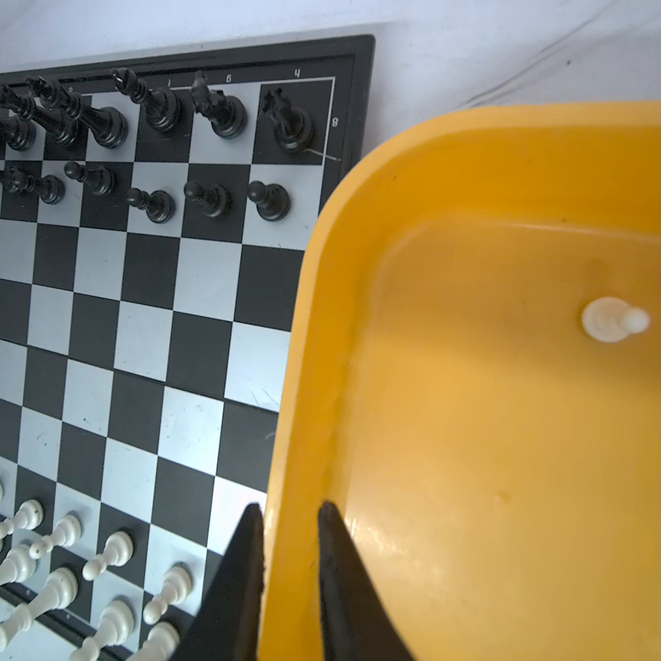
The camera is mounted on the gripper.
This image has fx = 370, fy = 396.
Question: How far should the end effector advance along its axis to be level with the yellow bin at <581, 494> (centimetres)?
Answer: Around 3.6 centimetres

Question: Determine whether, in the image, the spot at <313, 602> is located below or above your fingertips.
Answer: Below

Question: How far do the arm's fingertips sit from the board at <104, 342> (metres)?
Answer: Around 0.157 metres

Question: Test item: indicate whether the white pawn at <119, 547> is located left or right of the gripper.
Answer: Left

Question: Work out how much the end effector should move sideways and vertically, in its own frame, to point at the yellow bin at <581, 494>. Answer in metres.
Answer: Right by 0.117 metres, down by 0.037 metres

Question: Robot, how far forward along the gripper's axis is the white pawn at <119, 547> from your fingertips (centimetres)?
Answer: Around 6.4 centimetres

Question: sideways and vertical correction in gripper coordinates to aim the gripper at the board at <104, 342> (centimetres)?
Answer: Left by 10.1 centimetres, down by 2.1 centimetres

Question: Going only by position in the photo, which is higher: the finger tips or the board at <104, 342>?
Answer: The board at <104, 342>

